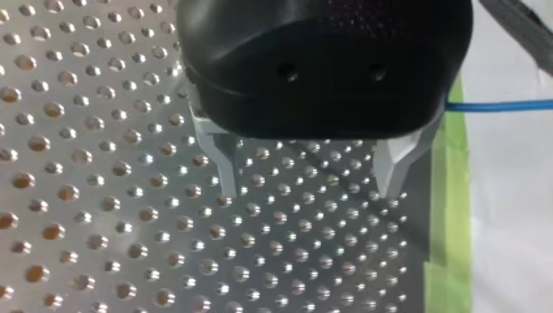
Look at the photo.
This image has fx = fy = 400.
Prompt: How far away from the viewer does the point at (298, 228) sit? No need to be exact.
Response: 0.26 m

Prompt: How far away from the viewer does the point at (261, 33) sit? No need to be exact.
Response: 0.07 m

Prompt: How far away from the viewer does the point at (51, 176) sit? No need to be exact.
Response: 0.20 m

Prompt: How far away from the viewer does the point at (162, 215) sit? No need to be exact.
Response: 0.22 m

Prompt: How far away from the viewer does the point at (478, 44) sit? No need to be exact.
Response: 0.46 m

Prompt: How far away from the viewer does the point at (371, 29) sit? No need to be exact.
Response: 0.07 m

